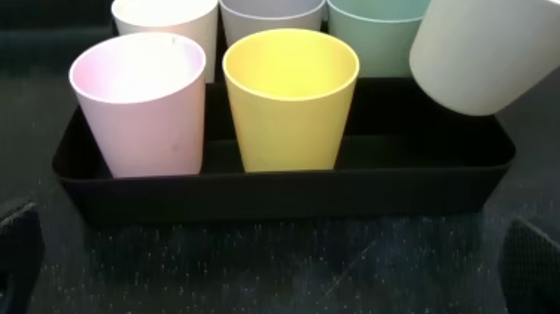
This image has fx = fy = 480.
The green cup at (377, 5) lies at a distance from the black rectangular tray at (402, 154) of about 5.4 in.
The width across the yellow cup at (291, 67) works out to 2.5 in.
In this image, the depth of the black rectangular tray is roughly 12.9 in.
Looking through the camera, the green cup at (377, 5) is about 15.9 in away.
